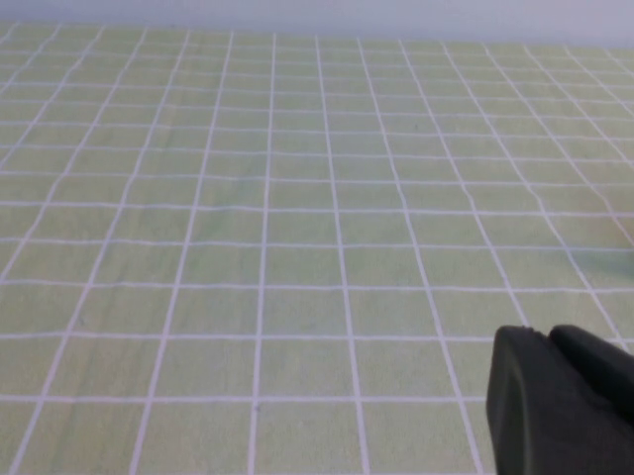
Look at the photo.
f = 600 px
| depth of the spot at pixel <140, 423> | 0.277 m |
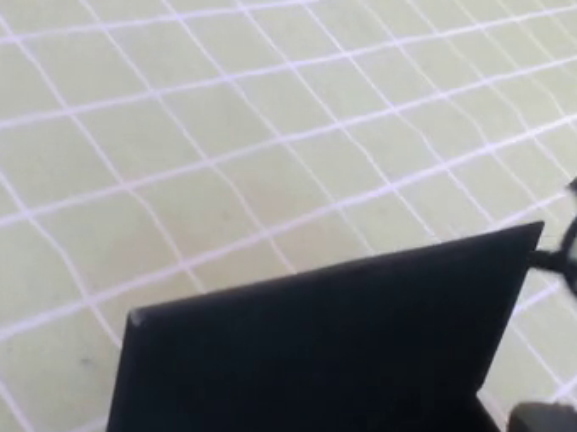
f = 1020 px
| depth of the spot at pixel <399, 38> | 0.610 m |
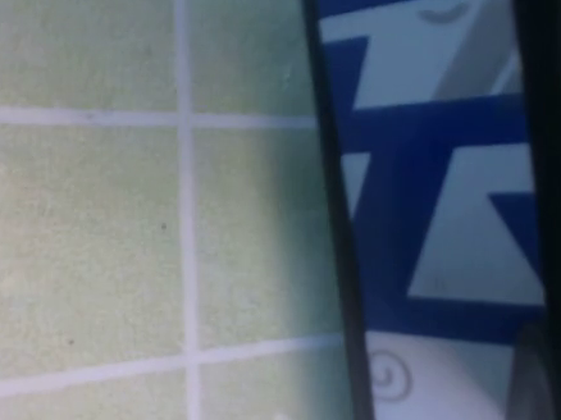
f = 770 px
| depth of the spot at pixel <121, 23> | 0.154 m |
